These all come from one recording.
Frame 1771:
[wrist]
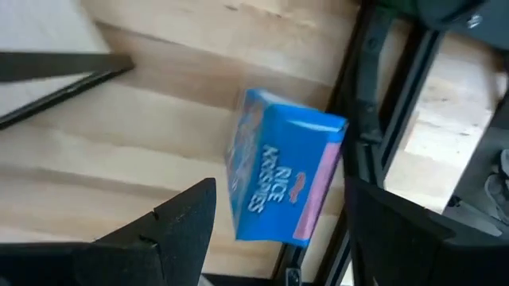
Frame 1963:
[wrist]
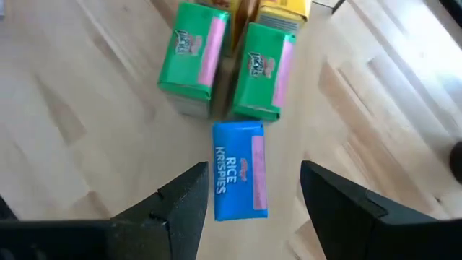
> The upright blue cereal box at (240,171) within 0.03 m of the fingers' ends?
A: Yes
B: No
B
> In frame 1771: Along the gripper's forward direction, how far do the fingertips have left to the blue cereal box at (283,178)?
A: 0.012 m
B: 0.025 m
A
